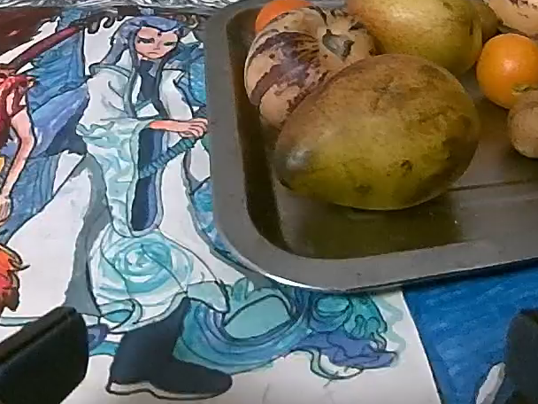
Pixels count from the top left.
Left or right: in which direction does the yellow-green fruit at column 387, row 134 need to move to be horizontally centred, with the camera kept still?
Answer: left
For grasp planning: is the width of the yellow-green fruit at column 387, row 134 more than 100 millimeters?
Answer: No.
